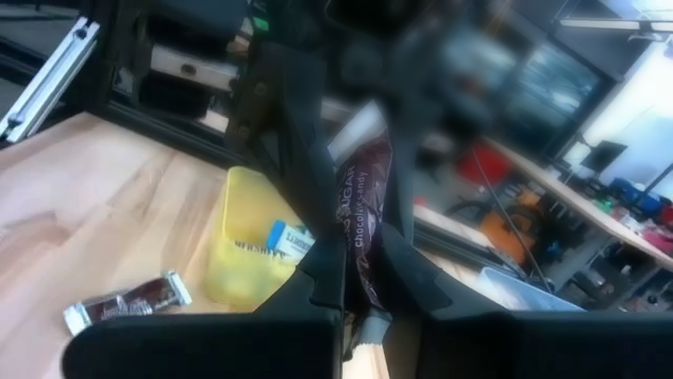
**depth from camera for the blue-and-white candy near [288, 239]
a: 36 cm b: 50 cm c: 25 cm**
a: 36 cm

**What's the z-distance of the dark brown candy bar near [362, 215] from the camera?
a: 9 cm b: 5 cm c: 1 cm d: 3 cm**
a: 9 cm

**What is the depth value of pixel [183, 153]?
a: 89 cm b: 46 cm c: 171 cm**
b: 46 cm

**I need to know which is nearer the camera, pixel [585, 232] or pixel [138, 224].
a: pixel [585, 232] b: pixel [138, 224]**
b: pixel [138, 224]

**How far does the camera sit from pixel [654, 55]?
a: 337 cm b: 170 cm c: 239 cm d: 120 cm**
a: 337 cm

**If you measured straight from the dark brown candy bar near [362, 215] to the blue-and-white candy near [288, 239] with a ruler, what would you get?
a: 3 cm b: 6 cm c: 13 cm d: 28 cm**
d: 28 cm

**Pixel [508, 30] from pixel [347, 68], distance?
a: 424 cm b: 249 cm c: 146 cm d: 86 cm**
a: 424 cm

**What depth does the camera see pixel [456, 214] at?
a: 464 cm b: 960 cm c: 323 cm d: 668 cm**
c: 323 cm

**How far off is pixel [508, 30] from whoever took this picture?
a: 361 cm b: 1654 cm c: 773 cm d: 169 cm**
a: 361 cm

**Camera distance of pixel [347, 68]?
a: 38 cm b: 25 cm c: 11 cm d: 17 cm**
d: 17 cm

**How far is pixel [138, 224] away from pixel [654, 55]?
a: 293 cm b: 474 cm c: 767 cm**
b: 474 cm

